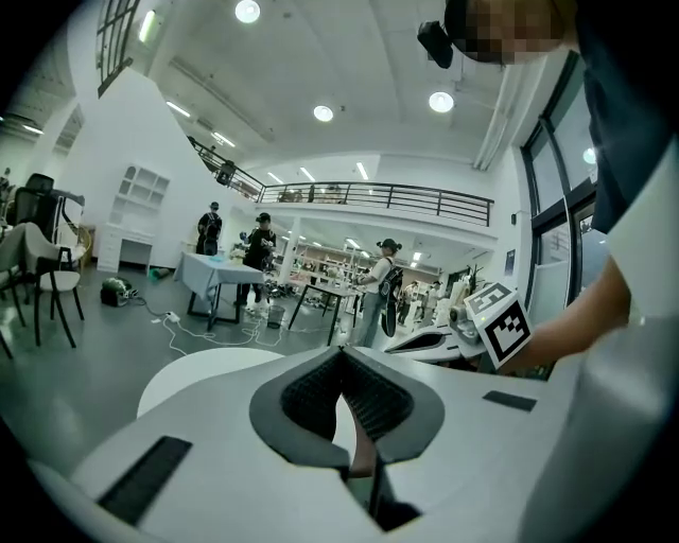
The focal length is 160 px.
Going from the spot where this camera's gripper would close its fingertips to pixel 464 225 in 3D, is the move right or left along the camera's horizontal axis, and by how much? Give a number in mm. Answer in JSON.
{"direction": "right", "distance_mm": 3034}

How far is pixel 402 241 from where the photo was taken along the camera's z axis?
5110 millimetres

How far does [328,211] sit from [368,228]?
1.35 meters

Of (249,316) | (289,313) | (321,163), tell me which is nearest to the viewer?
(249,316)

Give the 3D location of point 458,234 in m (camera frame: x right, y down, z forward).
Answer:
(2.958, -0.832, 3.452)

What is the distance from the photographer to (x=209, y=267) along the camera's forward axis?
1310mm

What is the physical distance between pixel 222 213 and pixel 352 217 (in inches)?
149.53

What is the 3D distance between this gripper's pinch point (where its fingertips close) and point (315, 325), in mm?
2981

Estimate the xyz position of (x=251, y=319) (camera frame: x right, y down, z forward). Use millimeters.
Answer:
(-1350, 792, 2226)

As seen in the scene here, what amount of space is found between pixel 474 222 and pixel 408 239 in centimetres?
197.1

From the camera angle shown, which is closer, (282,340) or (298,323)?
(282,340)

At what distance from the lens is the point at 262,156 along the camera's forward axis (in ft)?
22.88

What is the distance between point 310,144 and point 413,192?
4.67 m

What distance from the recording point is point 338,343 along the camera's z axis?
247.6 cm

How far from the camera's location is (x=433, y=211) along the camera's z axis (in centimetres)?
394.9

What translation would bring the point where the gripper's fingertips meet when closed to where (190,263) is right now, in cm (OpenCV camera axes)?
(-168.2, -10.5, 130.9)

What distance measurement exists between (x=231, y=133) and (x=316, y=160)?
456.8 cm

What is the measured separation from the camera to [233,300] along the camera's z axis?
8.865 ft

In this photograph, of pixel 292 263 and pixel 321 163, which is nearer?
pixel 292 263

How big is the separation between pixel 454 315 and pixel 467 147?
6.21m

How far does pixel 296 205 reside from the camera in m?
5.20

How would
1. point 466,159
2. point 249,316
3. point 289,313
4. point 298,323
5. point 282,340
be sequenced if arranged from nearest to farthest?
point 282,340 < point 249,316 < point 298,323 < point 289,313 < point 466,159

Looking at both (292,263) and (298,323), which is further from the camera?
(292,263)

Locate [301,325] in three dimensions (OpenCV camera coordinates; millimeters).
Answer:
(-668, 992, 2675)

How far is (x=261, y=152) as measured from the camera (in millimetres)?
6763

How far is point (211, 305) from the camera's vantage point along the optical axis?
57.14 inches

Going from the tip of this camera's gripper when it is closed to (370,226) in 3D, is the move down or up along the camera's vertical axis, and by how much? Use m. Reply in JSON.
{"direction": "up", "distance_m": 1.264}
